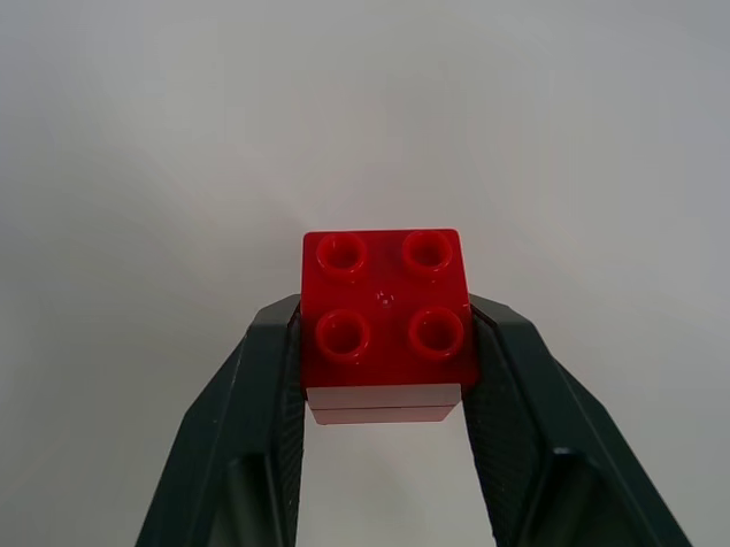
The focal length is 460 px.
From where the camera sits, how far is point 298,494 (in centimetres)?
7.5

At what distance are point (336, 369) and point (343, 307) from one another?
11 millimetres

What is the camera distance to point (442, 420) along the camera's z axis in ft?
0.315

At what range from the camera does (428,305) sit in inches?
3.28

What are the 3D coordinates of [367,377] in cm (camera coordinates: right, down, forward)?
(0.0, 1.8, 7.8)

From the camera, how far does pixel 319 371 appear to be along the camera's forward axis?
3.12 inches

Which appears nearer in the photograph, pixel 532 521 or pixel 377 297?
pixel 532 521

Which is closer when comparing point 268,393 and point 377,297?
point 268,393

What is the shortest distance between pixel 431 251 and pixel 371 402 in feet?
0.105

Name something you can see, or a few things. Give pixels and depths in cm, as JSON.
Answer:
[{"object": "red cube", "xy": [384, 313], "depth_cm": 8.3}]

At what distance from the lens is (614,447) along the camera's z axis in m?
0.061

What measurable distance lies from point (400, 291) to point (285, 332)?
2.3cm

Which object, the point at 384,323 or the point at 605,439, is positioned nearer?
the point at 605,439

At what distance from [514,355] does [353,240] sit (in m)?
0.036

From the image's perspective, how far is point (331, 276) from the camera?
0.274ft

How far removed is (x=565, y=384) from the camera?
0.211ft

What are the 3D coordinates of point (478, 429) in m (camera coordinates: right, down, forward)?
(0.020, 0.027, 0.079)

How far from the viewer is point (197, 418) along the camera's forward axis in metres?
0.062
